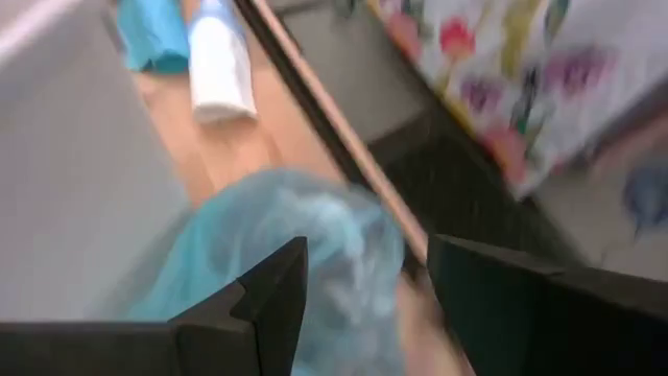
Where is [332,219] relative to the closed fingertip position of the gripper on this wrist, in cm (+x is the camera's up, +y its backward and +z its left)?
(-0.4, -15.7, 1.2)

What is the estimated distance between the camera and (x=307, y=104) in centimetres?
43.9

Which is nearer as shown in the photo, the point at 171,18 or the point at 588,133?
the point at 171,18

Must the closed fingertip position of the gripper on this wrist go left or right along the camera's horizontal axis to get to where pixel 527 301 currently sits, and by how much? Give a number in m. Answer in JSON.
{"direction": "right", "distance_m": 0.024}

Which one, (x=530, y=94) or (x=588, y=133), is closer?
(x=588, y=133)

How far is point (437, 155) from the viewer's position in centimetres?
74.0

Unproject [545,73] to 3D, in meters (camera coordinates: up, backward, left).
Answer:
(0.331, -0.946, -0.595)

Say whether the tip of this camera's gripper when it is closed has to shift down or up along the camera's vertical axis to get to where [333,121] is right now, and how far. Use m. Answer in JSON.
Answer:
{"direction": "up", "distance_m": 0.106}

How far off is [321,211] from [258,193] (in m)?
0.060

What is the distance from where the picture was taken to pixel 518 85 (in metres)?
1.033

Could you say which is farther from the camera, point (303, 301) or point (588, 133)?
point (588, 133)

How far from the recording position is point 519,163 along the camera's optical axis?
1127 millimetres

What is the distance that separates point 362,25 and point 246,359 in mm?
1894

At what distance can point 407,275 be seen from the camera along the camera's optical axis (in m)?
0.366

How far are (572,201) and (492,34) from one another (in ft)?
2.785

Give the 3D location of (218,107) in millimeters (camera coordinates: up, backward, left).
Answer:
(98, -395, 136)

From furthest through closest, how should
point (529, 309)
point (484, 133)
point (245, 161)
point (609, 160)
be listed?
point (609, 160), point (484, 133), point (245, 161), point (529, 309)

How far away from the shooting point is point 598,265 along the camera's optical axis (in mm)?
1325

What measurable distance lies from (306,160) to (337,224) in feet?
0.544

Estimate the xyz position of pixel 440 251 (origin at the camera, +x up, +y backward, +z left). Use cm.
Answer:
(-1.7, -9.4, -3.0)

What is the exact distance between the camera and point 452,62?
123.0 centimetres

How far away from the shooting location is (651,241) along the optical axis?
4.610 ft

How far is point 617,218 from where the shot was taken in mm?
1432

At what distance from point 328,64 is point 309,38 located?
0.634ft

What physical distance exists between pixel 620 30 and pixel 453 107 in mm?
585

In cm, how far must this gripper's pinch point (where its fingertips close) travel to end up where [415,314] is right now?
27.4

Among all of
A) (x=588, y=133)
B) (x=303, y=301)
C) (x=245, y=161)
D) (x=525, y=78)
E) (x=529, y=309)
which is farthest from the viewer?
(x=525, y=78)
